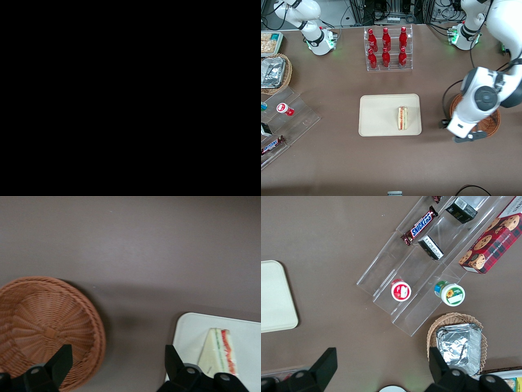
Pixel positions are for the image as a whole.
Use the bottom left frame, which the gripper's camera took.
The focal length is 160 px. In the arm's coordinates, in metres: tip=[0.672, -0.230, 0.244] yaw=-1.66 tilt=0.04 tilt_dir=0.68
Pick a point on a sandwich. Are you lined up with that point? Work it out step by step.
Sandwich: at (220, 353)
Going straight down, the gripper lands at: (128, 303)
Offset right in the picture ≈ 0.221 m
Offset up in the picture ≈ -0.117 m
Picture right, in the arm's axes = (cos(yaw), sin(yaw)) = (cos(-1.66), sin(-1.66)) = (-0.089, -0.996)
Picture up, in the arm's axes = (-sin(yaw), cos(yaw)) = (0.996, -0.089)
Move = offset right * picture right + offset up * picture up = 0.221 * (-0.089, -0.996) + (-0.117) * (0.996, -0.089) = (-0.136, -0.210) m
Target = tip + move = (0.672, -0.230) + (-0.136, -0.210) = (0.536, -0.440) m
Length of the move = sqrt((-0.136)^2 + (-0.210)^2) = 0.250 m
Lined up (within 0.02 m)? 0.250 >= 0.02, so no
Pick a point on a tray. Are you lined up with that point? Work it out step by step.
Tray: at (191, 331)
Going straight down, the gripper lands at: (128, 303)
Offset right in the picture ≈ 0.162 m
Offset up in the picture ≈ -0.075 m
Picture right, in the arm's axes = (cos(yaw), sin(yaw)) = (cos(-1.66), sin(-1.66)) = (-0.089, -0.996)
Picture up, in the arm's axes = (-sin(yaw), cos(yaw)) = (0.996, -0.089)
Move = offset right * picture right + offset up * picture up = 0.162 * (-0.089, -0.996) + (-0.075) * (0.996, -0.089) = (-0.089, -0.155) m
Target = tip + move = (0.672, -0.230) + (-0.089, -0.155) = (0.583, -0.385) m
Length of the move = sqrt((-0.089)^2 + (-0.155)^2) = 0.179 m
Lined up (within 0.02 m)? 0.179 >= 0.02, so no
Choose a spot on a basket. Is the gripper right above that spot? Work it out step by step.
Basket: at (45, 323)
Going straight down, the gripper lands at: (128, 303)
Offset right in the picture ≈ -0.215 m
Offset up in the picture ≈ -0.047 m
Picture right, in the arm's axes = (cos(yaw), sin(yaw)) = (cos(-1.66), sin(-1.66)) = (-0.089, -0.996)
Picture up, in the arm's axes = (-sin(yaw), cos(yaw)) = (0.996, -0.089)
Move = offset right * picture right + offset up * picture up = -0.215 * (-0.089, -0.996) + (-0.047) * (0.996, -0.089) = (-0.028, 0.218) m
Target = tip + move = (0.672, -0.230) + (-0.028, 0.218) = (0.644, -0.012) m
Length of the move = sqrt((-0.028)^2 + 0.218^2) = 0.220 m
Lined up (within 0.02 m)? 0.220 >= 0.02, so no
